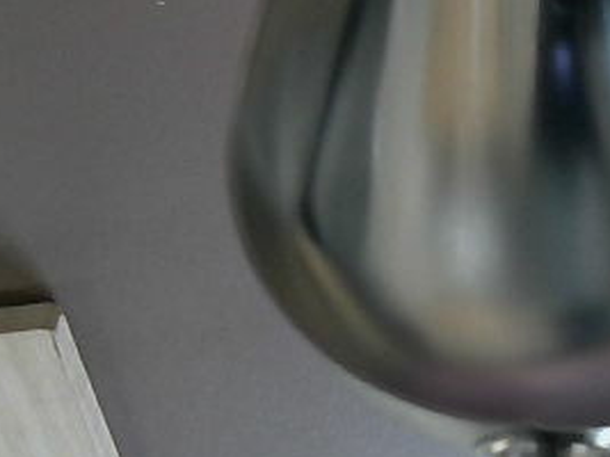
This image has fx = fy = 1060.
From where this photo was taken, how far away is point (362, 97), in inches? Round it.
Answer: 5
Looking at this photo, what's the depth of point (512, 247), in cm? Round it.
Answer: 12
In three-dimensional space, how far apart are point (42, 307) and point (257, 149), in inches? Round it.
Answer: 10
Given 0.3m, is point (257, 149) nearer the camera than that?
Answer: yes
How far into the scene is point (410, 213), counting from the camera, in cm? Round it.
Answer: 12
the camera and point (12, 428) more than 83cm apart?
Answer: no
